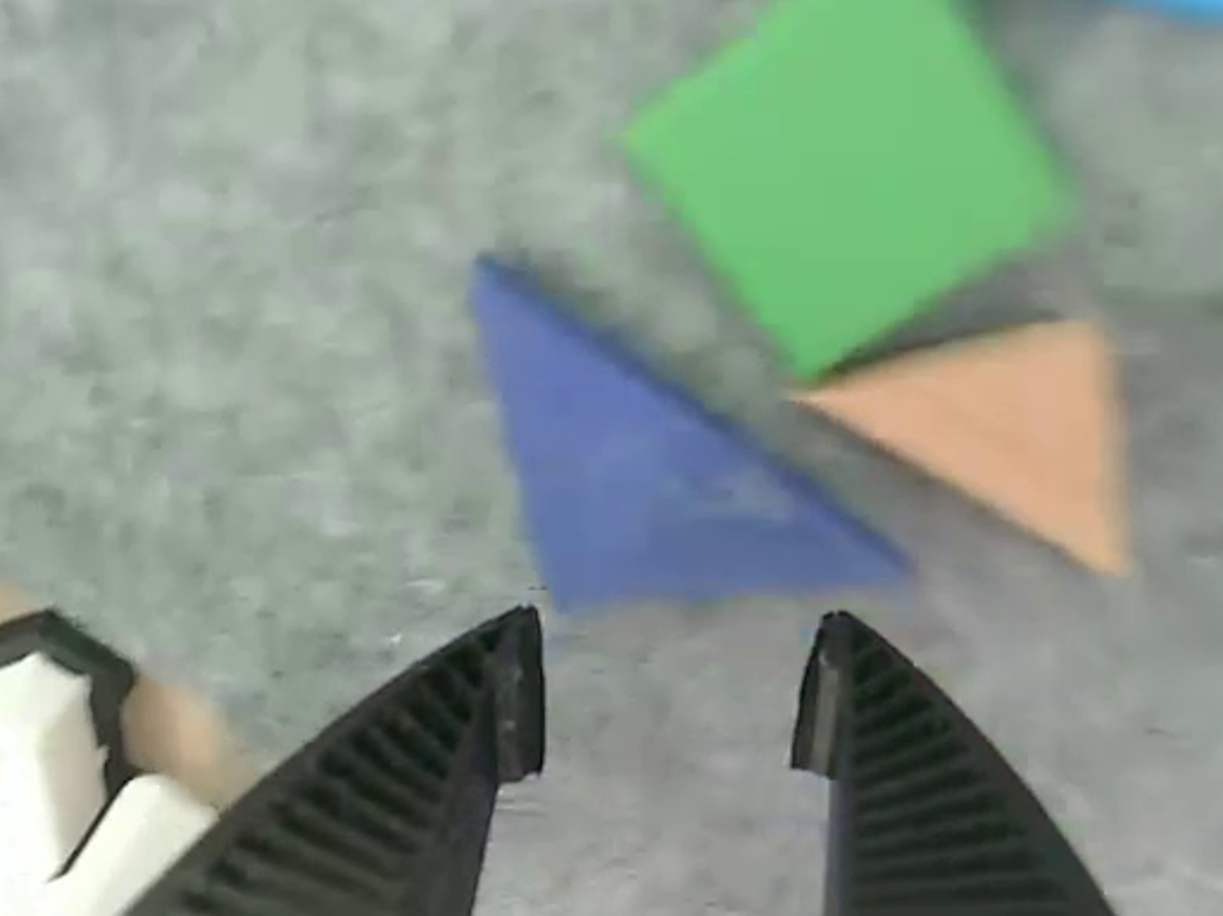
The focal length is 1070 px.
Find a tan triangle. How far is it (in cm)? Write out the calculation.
Position in the image: (1002, 431)
Edges: (955, 489), (1050, 321)
Size in the image = √((1050 - 955)² + (489 - 321)²) = 193 px
Actual size ≈ 2.3 cm
Distance from the camera = focal length · actual size / size in the image = 1070 · 2.3 / 193 = 12.8 cm
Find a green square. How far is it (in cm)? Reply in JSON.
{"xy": [848, 143], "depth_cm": 11.8}
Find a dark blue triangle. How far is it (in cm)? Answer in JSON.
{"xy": [646, 479], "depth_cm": 14.2}
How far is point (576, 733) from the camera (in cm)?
17.0
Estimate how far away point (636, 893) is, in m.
0.186
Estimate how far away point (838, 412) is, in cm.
13.4
